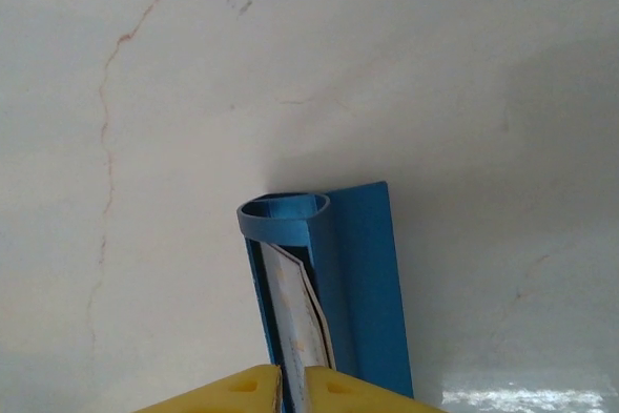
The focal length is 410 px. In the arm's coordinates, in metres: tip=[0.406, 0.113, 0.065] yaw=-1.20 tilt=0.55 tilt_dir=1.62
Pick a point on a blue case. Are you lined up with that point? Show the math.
Blue case: at (304, 228)
Going straight down, the gripper lands at: (321, 352)
Offset right in the image ~ -0.002 m
Offset up in the image ~ 0.035 m
Image right, in the arm's axes = (cos(yaw), sin(yaw)) = (cos(-1.20), sin(-1.20)) = (0.362, -0.932)
Image up, in the arm's axes = (-sin(yaw), cos(yaw)) = (0.932, 0.362)
Move = offset right * image right + offset up * image up = -0.002 * (0.362, -0.932) + 0.035 * (0.932, 0.362) = (0.032, 0.015) m
Target = tip + move = (0.406, 0.113) + (0.032, 0.015) = (0.438, 0.128) m
Length of the move = sqrt(0.032**2 + 0.015**2) = 0.035 m
Lined up (within 0.02 m)? 0.035 >= 0.02, so no
